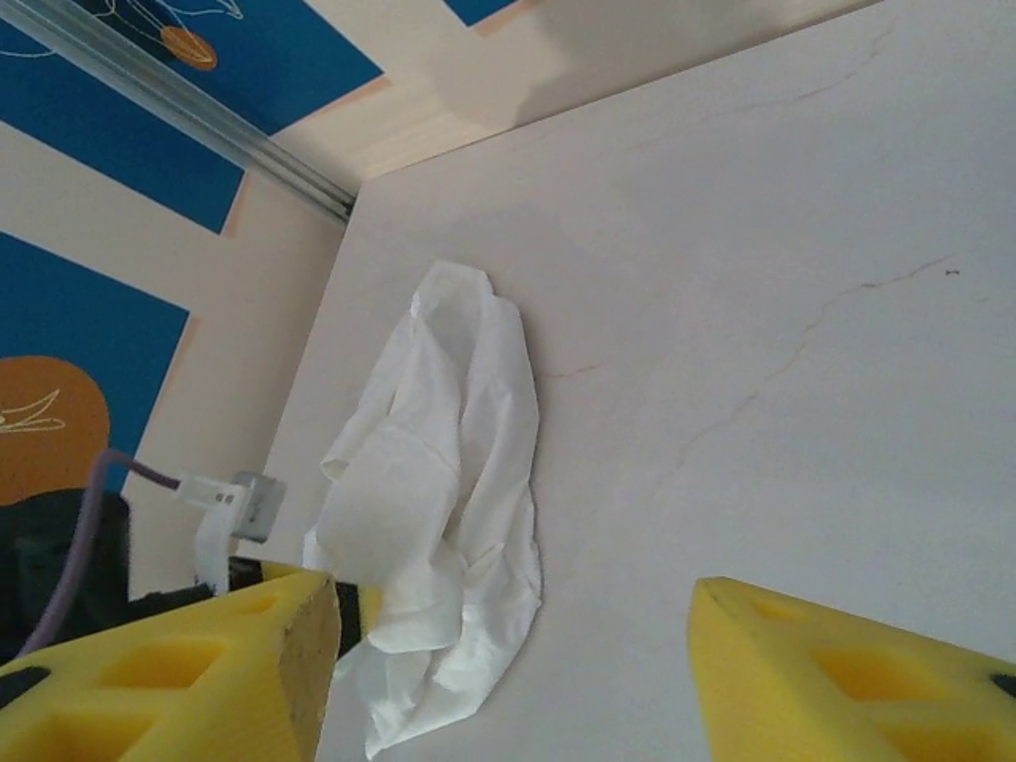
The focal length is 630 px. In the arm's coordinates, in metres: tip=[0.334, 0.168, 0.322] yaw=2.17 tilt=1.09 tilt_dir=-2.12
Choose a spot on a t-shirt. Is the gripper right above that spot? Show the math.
T-shirt: at (461, 477)
Where the gripper would land: (895, 675)
Gap right in the picture ≈ -0.245 m
Gap up in the picture ≈ 0.137 m
Picture right, in the arm's axes = (cos(yaw), sin(yaw)) = (cos(2.17), sin(2.17)) = (-0.564, 0.826)
Picture up, in the arm's axes = (-sin(yaw), cos(yaw)) = (-0.826, -0.564)
Move = gap right × picture right + gap up × picture up = -0.245 × (-0.564, 0.826) + 0.137 × (-0.826, -0.564) = (0.025, -0.280) m
New position = tip + move = (0.334, 0.168) + (0.025, -0.280) = (0.359, -0.112) m
Distance to move = √(0.025² + (-0.280)²) = 0.281 m
Lined up (within 0.02 m)? 0.281 ≥ 0.02, so no
